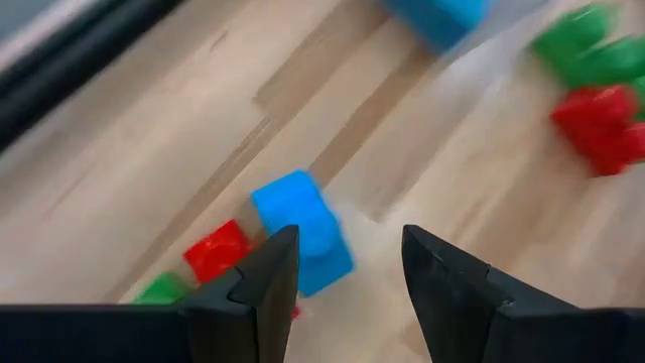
| viewer distance to pixel [432, 183] (metres) | 0.218 |
| depth at pixel [491, 250] (metres) | 0.221 |
| pixel [387, 26] rearward offset from pixel [189, 50] (metres) | 0.031 |
| viewer distance to pixel [430, 26] (metres) | 0.214 |
| measured depth of pixel [109, 107] (metres) | 0.181 |
| distance from camera to pixel [546, 156] (metres) | 0.240 |
| spatial distance pixel [387, 26] to pixel [189, 50] (metres) | 0.131 |
